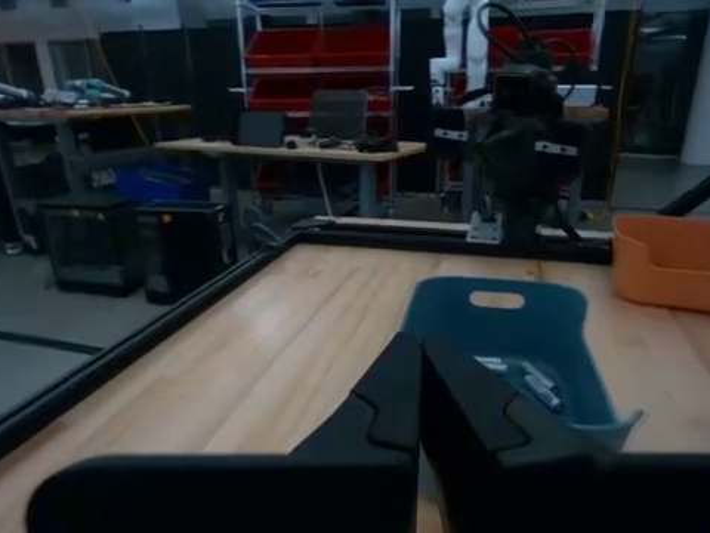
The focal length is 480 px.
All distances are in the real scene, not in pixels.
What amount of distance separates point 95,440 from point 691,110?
5366 mm

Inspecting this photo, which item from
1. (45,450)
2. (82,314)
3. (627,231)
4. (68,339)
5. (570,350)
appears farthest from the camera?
(82,314)

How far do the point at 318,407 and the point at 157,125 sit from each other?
4285mm

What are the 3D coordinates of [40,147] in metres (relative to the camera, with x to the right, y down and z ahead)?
(-2.320, -0.879, 3.594)

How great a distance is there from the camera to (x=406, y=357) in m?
0.088

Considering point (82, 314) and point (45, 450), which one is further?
point (82, 314)

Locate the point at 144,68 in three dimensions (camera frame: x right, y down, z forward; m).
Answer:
(-1.863, -1.747, 4.291)

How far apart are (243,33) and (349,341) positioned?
3.954m

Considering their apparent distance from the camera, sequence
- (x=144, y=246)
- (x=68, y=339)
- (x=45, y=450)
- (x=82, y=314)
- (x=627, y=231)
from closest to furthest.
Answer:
(x=45, y=450), (x=627, y=231), (x=68, y=339), (x=82, y=314), (x=144, y=246)

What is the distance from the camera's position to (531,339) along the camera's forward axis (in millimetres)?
418

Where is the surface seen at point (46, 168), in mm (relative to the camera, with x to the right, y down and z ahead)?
(-2232, -712, 3524)

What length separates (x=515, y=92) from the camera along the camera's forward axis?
0.544m

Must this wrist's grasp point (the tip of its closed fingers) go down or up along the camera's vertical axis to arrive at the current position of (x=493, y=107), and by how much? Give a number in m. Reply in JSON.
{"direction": "up", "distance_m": 0.210}

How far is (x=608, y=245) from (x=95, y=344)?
2.241 metres

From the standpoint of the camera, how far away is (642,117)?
451.3cm

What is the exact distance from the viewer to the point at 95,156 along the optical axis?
3507mm

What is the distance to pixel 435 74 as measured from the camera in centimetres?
272.8

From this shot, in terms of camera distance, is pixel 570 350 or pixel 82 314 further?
pixel 82 314

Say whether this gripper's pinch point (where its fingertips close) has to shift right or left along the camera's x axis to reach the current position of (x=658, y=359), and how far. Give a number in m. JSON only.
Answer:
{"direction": "right", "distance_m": 0.275}

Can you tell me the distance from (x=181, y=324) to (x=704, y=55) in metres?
5.272

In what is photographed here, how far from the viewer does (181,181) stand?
3.419m

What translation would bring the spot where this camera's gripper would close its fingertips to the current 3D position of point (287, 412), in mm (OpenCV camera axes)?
(-68, 97, 277)

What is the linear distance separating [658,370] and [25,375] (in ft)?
7.514

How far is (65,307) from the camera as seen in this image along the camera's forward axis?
263.4 centimetres

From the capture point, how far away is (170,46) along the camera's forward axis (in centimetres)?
416.4

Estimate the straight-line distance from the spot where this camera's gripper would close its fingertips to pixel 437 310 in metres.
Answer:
0.321
